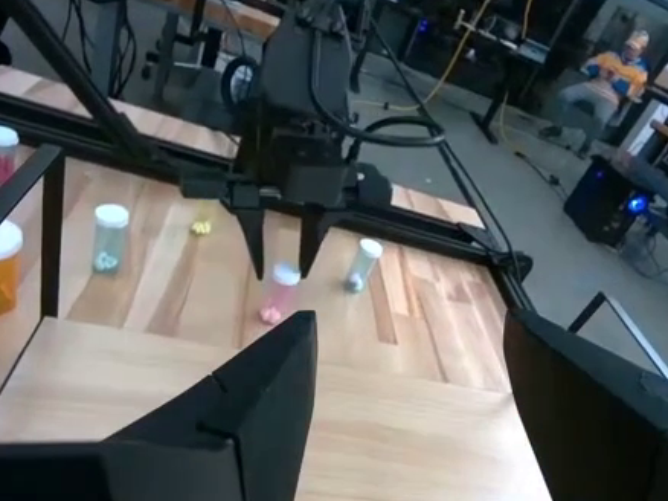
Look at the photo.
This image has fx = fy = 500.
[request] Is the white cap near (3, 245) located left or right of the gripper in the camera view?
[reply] Left.
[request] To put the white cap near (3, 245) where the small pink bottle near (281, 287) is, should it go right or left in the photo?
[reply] Right.
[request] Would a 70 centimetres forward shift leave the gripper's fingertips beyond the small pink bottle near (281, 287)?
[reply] Yes.
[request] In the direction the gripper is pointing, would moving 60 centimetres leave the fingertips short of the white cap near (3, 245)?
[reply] No.
